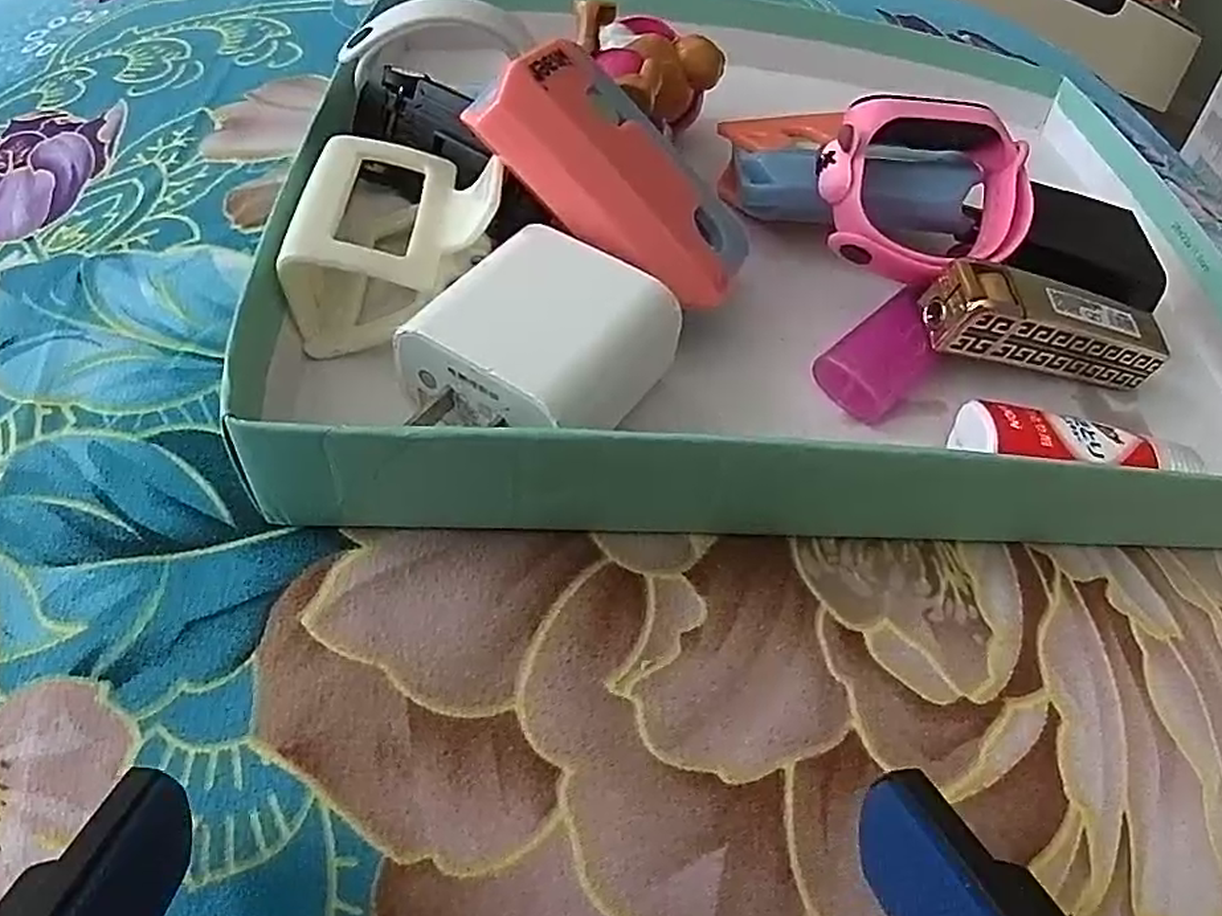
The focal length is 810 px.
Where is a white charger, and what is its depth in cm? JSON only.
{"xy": [536, 346], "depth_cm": 14.5}
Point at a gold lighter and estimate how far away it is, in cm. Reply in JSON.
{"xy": [1039, 326], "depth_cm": 15.9}
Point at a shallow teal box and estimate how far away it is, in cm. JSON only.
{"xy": [788, 498], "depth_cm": 14.4}
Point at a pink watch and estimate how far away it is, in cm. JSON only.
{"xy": [927, 193], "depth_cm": 17.8}
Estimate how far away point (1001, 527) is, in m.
0.150
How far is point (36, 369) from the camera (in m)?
0.174
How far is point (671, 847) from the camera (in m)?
0.123
